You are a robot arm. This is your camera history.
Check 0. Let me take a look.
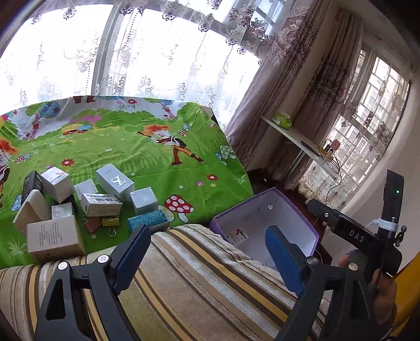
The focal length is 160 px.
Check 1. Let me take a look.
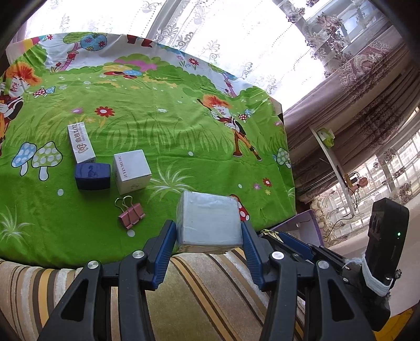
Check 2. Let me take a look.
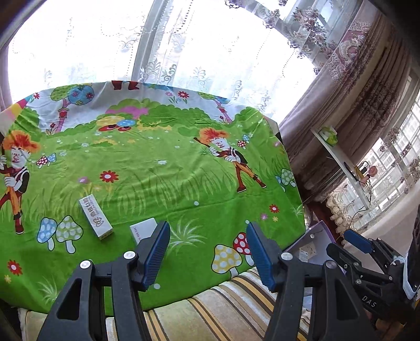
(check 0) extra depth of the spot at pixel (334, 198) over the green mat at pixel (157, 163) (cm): 89.2
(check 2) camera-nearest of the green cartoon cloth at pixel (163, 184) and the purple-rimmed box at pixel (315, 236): green cartoon cloth
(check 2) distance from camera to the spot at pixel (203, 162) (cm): 41.3
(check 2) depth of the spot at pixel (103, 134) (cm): 35.1
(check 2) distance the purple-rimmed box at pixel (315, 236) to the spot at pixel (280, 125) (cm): 78.2
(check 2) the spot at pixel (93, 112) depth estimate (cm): 38.5
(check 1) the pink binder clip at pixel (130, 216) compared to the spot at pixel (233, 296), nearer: spot at pixel (233, 296)
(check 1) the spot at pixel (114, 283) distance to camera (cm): 6.2
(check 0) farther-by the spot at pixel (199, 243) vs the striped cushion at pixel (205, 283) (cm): 7.1
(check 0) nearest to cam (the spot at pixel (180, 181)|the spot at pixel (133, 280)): spot at pixel (133, 280)
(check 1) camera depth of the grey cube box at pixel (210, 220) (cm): 11.2
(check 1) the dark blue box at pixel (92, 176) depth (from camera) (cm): 15.8
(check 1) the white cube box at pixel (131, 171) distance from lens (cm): 17.9
